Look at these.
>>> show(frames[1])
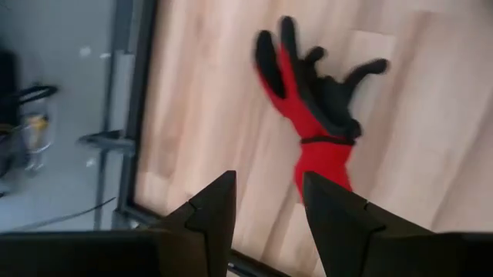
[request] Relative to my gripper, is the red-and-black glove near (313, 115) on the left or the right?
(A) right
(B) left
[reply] A
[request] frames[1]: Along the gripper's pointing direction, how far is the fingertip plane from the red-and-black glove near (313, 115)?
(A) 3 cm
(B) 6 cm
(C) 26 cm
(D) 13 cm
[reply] D
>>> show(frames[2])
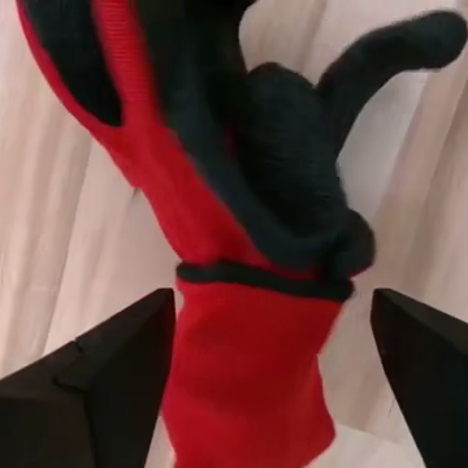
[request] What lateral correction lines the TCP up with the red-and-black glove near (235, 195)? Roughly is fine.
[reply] Left 1 cm
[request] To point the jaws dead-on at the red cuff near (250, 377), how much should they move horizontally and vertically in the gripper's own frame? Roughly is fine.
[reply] Left 1 cm, then down 2 cm
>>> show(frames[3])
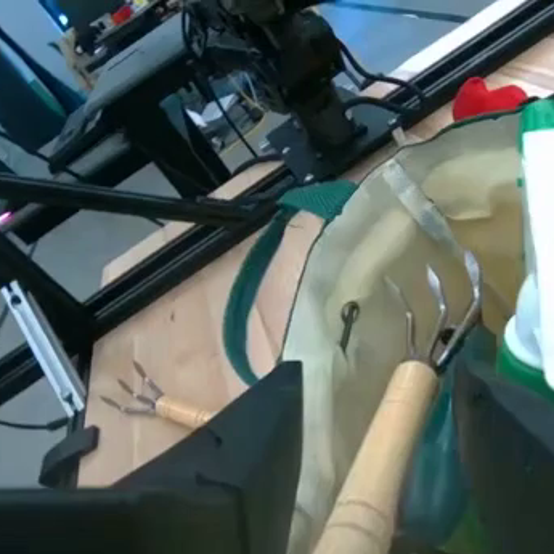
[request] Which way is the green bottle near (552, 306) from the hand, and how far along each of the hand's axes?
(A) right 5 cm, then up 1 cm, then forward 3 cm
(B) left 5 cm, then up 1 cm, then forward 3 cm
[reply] A
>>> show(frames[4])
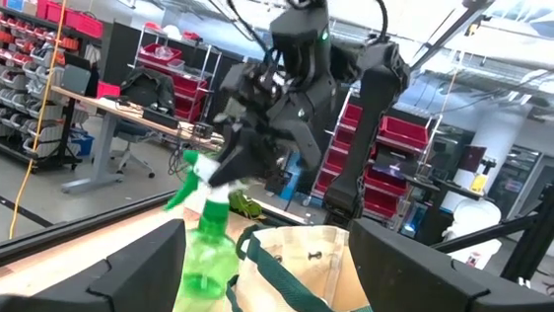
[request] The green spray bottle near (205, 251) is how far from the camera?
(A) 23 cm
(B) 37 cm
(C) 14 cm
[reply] B
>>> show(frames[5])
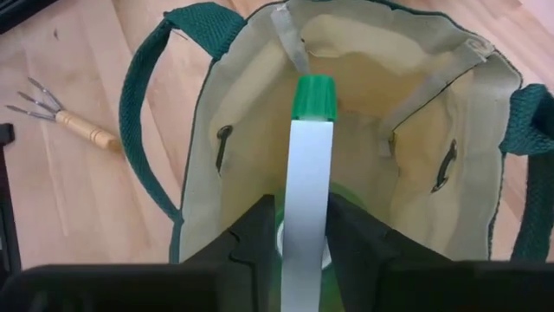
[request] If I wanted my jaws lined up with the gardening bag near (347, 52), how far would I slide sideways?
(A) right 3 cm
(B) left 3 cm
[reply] A
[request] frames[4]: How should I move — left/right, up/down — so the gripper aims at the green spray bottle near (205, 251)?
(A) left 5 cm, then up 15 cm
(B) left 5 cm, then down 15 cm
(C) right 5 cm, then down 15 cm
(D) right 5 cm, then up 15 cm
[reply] B
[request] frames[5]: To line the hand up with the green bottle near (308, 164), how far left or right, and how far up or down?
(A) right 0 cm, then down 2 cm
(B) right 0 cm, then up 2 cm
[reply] B
